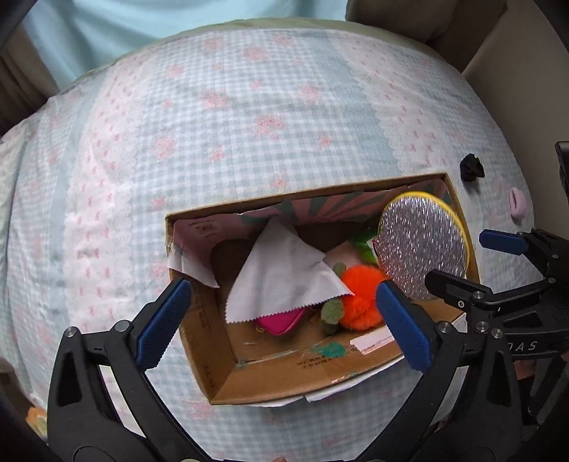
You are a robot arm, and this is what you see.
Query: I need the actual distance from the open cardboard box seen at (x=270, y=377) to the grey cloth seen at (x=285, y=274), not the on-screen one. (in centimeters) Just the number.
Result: 10.8
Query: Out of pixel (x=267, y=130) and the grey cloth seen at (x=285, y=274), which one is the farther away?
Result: pixel (x=267, y=130)
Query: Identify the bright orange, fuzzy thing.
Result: It looks like a fluffy orange pom-pom.
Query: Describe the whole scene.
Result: An open cardboard box holding several small items, including a pale cloth and a fuzzy orange object, sits on a bed-like surface covered with a checked, floral fabric. Black gripper arms with blue pads reach in from the bottom and right edges. A couple of small objects lie on the fabric to the right of the box.
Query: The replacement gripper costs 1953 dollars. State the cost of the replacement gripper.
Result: 1953 dollars
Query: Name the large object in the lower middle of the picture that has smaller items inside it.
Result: An open cardboard box
